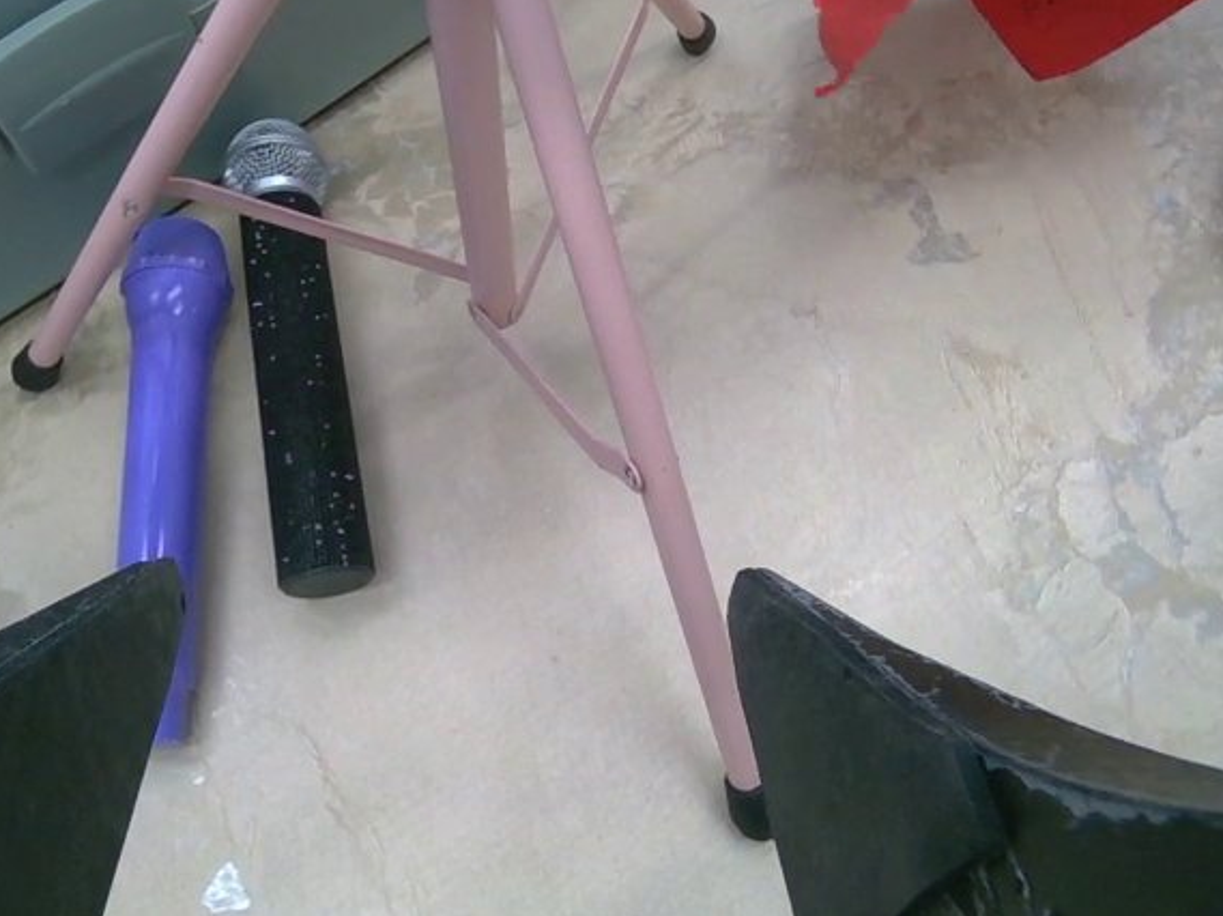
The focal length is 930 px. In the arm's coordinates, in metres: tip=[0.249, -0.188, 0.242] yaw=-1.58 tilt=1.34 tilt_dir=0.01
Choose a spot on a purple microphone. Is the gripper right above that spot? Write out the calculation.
Purple microphone: at (175, 280)
Where the gripper would land: (525, 786)
Offset right in the picture ≈ -0.150 m
Offset up in the picture ≈ 0.205 m
Picture right, in the arm's axes = (cos(yaw), sin(yaw)) = (cos(-1.58), sin(-1.58)) = (-0.009, -1.000)
Picture up, in the arm's axes = (-sin(yaw), cos(yaw)) = (1.000, -0.009)
Move = offset right × picture right + offset up × picture up = -0.150 × (-0.009, -1.000) + 0.205 × (1.000, -0.009) = (0.206, 0.148) m
Target = tip + move = (0.249, -0.188) + (0.206, 0.148) = (0.455, -0.040) m
Length of the move = √(0.206² + 0.148²) = 0.254 m
Lined up (within 0.02 m)? 0.254 ≥ 0.02, so no
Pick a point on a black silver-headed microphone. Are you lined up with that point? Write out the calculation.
Black silver-headed microphone: at (276, 168)
Where the gripper would land: (525, 786)
Offset right in the picture ≈ -0.110 m
Offset up in the picture ≈ 0.264 m
Picture right, in the arm's axes = (cos(yaw), sin(yaw)) = (cos(-1.58), sin(-1.58)) = (-0.009, -1.000)
Picture up, in the arm's axes = (-sin(yaw), cos(yaw)) = (1.000, -0.009)
Move = offset right × picture right + offset up × picture up = -0.110 × (-0.009, -1.000) + 0.264 × (1.000, -0.009) = (0.265, 0.108) m
Target = tip + move = (0.249, -0.188) + (0.265, 0.108) = (0.514, -0.080) m
Length of the move = √(0.265² + 0.108²) = 0.286 m
Lined up (within 0.02 m)? 0.286 ≥ 0.02, so no
